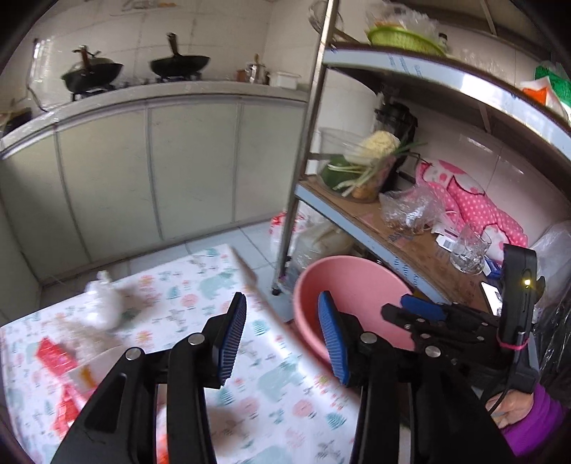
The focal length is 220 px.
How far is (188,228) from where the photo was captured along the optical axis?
1.024 meters

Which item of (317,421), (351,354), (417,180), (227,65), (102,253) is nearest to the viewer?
(351,354)

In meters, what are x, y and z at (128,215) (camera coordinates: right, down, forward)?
(-0.674, -0.121, 0.775)

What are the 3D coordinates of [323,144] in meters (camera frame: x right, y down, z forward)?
(0.099, -0.248, 0.509)

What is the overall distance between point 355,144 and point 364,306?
357 millimetres

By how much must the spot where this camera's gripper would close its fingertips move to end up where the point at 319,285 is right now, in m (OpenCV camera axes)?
(0.065, 0.043, 0.261)

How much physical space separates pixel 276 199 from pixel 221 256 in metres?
0.944

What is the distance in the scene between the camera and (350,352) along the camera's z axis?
7.4 centimetres

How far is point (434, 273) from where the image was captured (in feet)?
1.174

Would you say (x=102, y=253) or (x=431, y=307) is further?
(x=102, y=253)

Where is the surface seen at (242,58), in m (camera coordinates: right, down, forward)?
(-0.274, -1.219, 1.059)

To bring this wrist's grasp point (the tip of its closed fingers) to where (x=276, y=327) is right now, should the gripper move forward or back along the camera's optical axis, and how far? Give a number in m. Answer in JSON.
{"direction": "forward", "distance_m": 0.142}

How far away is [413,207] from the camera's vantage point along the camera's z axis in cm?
40.6

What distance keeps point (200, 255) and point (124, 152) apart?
0.657m

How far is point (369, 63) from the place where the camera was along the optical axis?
0.317 m

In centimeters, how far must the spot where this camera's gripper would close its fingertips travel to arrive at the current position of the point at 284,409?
16.4

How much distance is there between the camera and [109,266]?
83.2 centimetres

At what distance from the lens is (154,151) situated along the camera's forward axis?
2.315ft

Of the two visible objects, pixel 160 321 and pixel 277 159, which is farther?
pixel 277 159

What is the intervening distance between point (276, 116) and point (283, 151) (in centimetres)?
20.0

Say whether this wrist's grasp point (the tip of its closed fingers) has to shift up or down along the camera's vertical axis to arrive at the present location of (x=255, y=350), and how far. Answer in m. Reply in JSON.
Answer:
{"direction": "down", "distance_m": 0.100}

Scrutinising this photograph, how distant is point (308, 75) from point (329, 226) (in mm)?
844

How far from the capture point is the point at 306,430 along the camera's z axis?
0.174 meters

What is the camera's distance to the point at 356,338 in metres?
0.081

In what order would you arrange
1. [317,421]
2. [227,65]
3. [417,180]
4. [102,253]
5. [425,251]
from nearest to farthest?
1. [317,421]
2. [425,251]
3. [417,180]
4. [102,253]
5. [227,65]

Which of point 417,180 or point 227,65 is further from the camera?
point 227,65

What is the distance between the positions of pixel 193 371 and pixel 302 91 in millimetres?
1160
